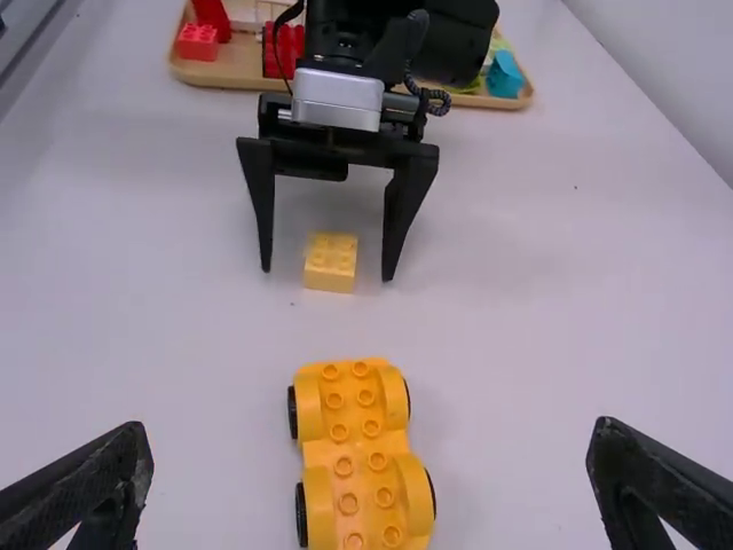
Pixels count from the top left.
**Question:** Does a 20 mm opening suffice to grasp the block at (329, 269) across its width? (Y/N)
**Answer:** N

**Question:** So how far away from us is the yellow vehicle in this picture, in millimeters?
**Answer:** 204 mm

**Question:** Please tell me the depth of the block at (329, 269) as seen from the camera. In millimeters, please.
**Answer:** 289 mm

